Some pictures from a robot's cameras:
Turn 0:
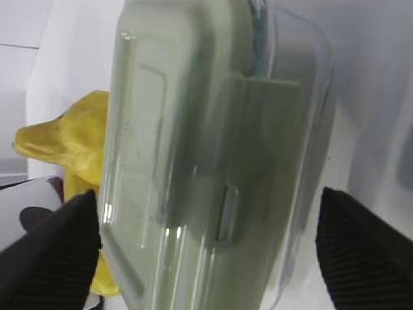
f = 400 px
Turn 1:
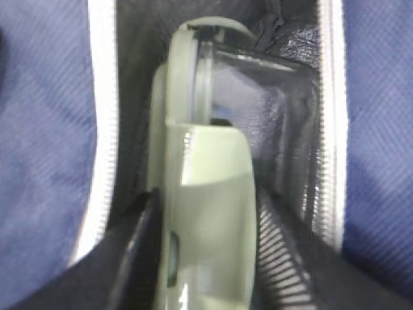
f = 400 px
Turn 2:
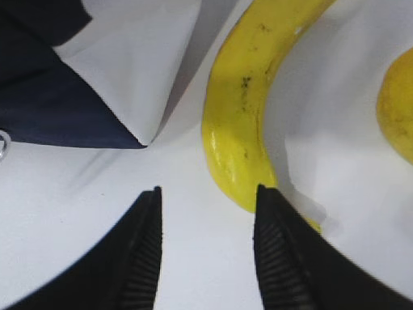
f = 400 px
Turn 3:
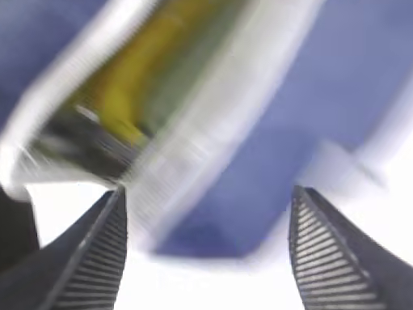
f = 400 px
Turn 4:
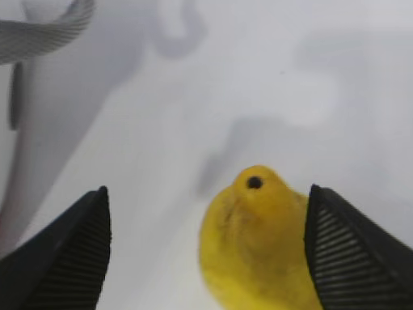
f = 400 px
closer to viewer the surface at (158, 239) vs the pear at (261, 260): The pear at (261, 260).
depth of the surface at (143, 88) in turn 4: 266 mm.
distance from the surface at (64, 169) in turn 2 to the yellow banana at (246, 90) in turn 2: 123 mm.
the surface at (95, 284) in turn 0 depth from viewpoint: 314 mm.
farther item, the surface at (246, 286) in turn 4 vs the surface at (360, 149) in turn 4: The surface at (360, 149) in turn 4.
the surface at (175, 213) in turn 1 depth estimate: 100 mm.
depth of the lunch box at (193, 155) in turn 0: 121 mm.
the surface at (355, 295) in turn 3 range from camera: 76 mm.
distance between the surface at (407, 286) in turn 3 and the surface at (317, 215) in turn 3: 30 mm.
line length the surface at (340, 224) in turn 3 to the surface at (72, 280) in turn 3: 61 mm.
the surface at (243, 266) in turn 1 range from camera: 105 mm.
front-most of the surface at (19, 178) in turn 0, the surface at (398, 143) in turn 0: The surface at (398, 143) in turn 0.
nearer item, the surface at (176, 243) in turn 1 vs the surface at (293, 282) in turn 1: The surface at (293, 282) in turn 1.
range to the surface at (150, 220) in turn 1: 97 mm.
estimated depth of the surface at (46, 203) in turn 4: 235 mm.
